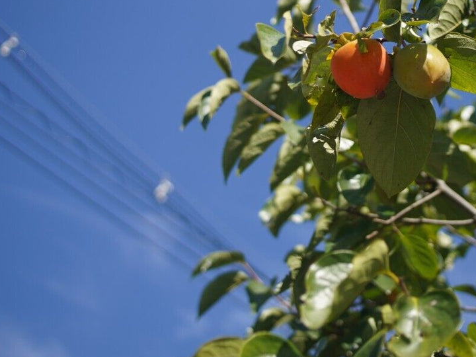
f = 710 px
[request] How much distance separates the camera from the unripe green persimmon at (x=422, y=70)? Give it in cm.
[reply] 70.9 cm
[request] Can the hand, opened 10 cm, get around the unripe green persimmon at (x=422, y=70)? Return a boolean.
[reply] True
